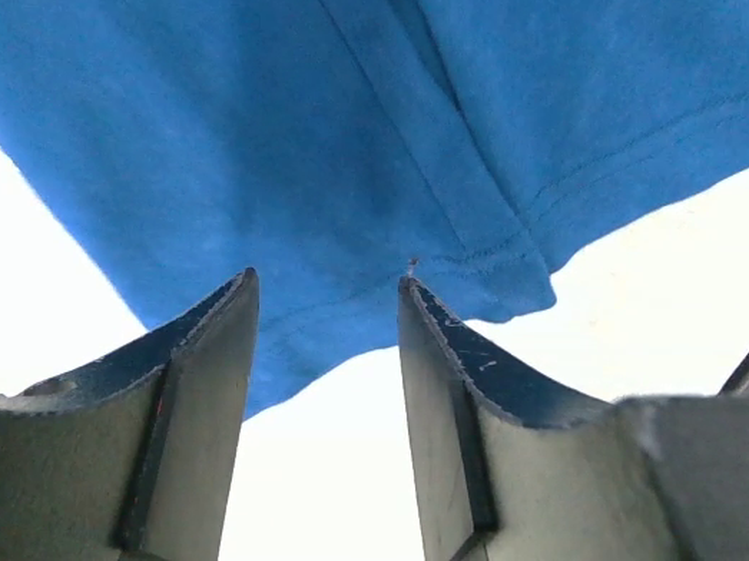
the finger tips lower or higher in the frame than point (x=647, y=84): lower
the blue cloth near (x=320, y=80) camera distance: 15 centimeters
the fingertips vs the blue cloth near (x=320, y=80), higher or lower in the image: lower
